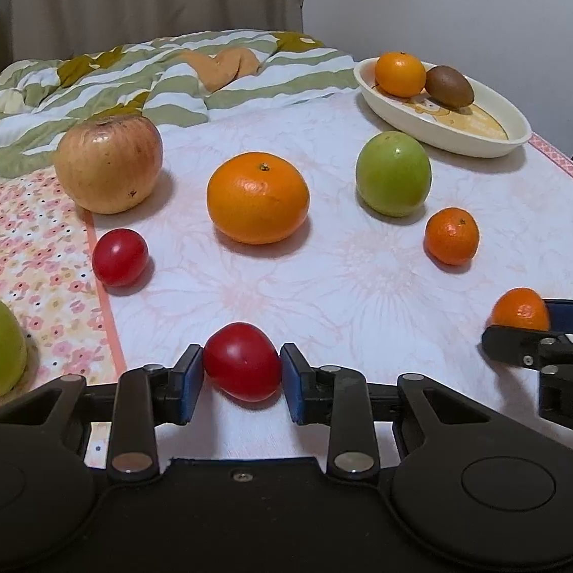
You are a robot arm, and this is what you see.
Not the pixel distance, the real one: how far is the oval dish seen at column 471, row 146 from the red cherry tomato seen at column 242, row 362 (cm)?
26.7 cm.
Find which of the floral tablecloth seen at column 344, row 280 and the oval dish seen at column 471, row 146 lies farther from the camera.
The oval dish.
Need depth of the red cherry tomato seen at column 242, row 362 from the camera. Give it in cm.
14.0 cm.
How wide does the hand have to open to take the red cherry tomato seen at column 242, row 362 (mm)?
29 mm.
